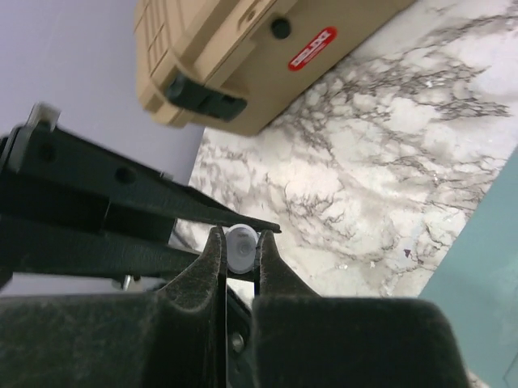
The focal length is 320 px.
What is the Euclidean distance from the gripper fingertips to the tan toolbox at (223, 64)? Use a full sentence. From the end effector fingertips to the tan toolbox it is 28.7 cm.
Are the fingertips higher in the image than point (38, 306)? Yes.
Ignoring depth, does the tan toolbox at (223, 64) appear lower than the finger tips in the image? No.
